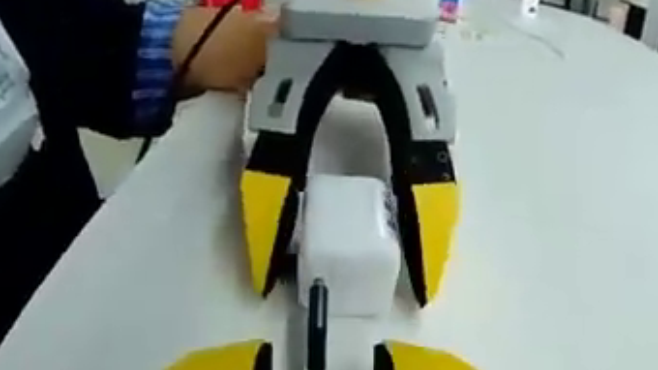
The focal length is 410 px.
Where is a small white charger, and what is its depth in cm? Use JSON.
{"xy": [349, 243], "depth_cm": 14.5}
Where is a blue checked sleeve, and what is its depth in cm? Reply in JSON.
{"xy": [155, 72], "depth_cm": 33.2}
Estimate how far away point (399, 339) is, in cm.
14.8
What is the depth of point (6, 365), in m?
0.111
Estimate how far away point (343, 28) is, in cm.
17.7
